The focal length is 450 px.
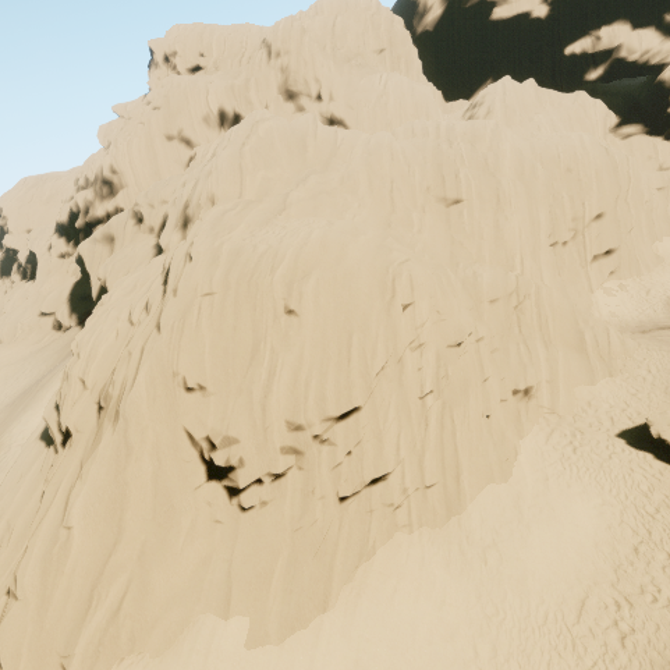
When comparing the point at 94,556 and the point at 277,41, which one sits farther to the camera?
the point at 277,41

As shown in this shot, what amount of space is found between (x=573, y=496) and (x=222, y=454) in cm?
1319

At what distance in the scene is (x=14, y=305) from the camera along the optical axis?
4534 cm

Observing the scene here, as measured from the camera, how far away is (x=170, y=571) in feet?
44.3

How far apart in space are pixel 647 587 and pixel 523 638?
4.46m

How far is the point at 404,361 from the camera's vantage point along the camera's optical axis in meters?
16.8

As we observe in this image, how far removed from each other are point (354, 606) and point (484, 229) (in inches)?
773

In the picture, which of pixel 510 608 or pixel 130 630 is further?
pixel 510 608

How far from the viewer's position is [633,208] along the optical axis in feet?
111

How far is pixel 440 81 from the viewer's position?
51312 mm

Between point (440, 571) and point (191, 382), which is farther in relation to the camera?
point (440, 571)

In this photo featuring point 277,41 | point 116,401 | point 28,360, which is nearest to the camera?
point 116,401

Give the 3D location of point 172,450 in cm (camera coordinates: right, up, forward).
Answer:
(-530, -367, 1433)

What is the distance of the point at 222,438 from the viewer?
44.7 ft

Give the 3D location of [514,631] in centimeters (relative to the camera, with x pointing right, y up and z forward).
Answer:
(516, -856, 1425)

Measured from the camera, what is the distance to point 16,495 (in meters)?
17.8

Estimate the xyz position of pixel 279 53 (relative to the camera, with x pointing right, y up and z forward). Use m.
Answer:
(-5.10, 25.67, 38.27)

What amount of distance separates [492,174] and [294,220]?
1468 cm

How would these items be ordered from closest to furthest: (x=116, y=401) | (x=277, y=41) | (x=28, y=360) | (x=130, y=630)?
(x=130, y=630) < (x=116, y=401) < (x=28, y=360) < (x=277, y=41)

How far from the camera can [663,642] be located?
13839 millimetres

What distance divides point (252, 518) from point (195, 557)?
79.0 inches

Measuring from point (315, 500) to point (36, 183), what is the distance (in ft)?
210

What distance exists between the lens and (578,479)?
18.8 meters
